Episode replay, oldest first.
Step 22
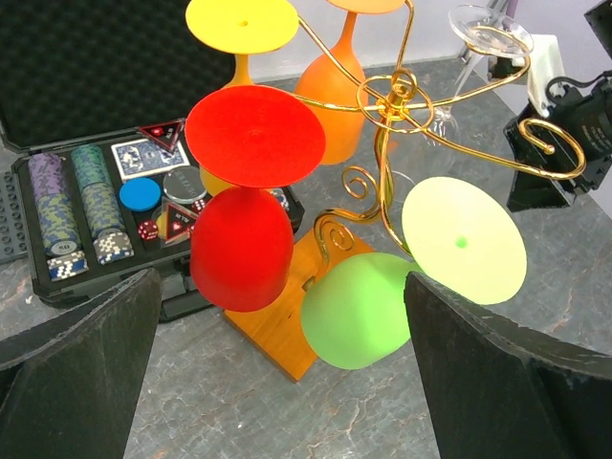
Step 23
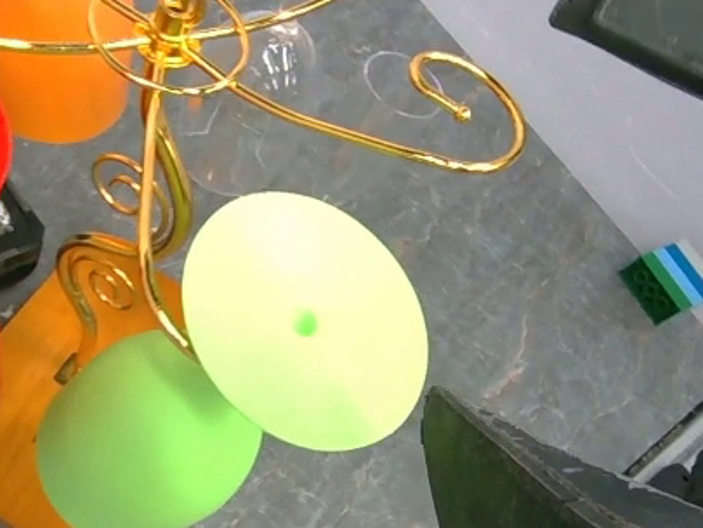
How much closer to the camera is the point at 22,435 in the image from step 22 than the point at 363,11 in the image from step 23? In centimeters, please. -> 79.2 cm
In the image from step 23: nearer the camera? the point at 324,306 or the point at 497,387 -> the point at 324,306
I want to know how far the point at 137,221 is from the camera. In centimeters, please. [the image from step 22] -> 50.1 cm
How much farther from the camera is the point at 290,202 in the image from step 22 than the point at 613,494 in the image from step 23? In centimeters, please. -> 46.6 cm
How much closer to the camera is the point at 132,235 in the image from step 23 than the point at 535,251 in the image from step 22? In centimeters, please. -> 9.7 cm
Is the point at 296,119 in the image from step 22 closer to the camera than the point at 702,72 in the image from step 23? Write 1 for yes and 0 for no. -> 1
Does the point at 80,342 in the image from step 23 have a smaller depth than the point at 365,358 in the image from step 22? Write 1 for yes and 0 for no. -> 0
